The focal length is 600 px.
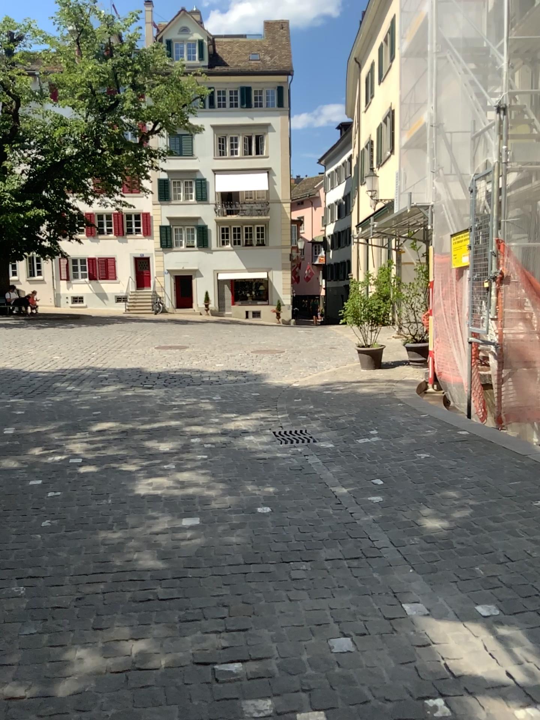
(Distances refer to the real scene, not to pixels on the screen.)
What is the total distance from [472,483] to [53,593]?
111 inches

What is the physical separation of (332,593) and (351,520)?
93cm

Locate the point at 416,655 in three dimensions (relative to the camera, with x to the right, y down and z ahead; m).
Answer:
(0.56, 1.15, 2.31)

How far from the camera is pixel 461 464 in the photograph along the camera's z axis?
464 centimetres

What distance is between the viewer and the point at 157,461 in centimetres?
488

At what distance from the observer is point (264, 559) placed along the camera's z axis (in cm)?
314

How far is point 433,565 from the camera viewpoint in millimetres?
3070

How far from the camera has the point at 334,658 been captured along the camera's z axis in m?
2.29

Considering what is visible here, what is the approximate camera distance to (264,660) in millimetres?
2275

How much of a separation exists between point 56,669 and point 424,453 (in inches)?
136

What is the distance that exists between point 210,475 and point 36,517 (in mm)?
1322

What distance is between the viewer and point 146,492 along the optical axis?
416 centimetres

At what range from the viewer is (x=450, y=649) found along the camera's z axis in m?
2.35

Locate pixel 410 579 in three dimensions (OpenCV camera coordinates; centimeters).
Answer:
(68, 109, 293)

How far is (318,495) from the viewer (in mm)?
4156

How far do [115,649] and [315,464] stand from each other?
2701 mm

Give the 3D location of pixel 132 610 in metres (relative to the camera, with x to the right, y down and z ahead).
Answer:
(-0.61, 1.11, 2.63)
